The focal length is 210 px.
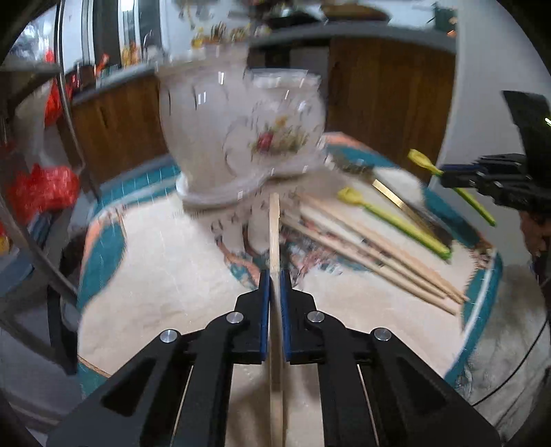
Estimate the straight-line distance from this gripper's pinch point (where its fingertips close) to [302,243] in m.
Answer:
0.056

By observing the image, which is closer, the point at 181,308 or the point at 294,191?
the point at 181,308

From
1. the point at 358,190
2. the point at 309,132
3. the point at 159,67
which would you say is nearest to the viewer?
the point at 159,67

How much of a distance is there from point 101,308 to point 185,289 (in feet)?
0.275

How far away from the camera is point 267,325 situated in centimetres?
7.6

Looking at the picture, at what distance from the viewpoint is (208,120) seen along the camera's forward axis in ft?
0.463

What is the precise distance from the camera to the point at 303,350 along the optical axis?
0.063m

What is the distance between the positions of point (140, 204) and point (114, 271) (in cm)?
9.6

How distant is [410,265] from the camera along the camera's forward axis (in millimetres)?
150

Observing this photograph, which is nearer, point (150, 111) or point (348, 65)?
point (348, 65)

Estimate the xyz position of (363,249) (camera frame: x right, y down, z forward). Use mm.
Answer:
(78, 20, 169)

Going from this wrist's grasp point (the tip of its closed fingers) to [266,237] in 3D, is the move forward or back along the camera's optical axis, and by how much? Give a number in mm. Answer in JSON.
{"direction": "forward", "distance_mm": 53}

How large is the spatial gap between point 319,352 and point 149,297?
13.5cm

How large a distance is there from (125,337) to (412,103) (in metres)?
0.655

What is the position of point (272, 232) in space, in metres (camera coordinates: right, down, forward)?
(0.000, 0.005, 0.152)

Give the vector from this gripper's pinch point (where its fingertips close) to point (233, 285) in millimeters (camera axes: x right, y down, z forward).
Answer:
(-29, 10, 19)

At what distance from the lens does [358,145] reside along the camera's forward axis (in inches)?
13.09

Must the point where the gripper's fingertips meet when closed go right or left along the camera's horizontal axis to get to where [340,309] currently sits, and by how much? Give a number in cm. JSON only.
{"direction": "right", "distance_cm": 4.6}

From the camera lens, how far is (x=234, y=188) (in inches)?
7.85

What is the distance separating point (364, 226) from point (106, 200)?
1.023 ft

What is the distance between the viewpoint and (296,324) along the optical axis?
76 mm

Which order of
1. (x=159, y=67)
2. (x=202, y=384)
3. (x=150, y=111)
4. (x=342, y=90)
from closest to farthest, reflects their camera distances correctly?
(x=202, y=384) → (x=159, y=67) → (x=342, y=90) → (x=150, y=111)

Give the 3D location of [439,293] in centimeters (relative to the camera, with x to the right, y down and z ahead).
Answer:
(13.6, 5.6, 12.7)

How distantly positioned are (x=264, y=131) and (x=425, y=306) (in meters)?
0.200

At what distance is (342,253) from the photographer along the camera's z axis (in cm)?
16.7

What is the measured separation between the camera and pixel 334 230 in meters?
0.187

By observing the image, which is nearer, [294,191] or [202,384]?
[202,384]
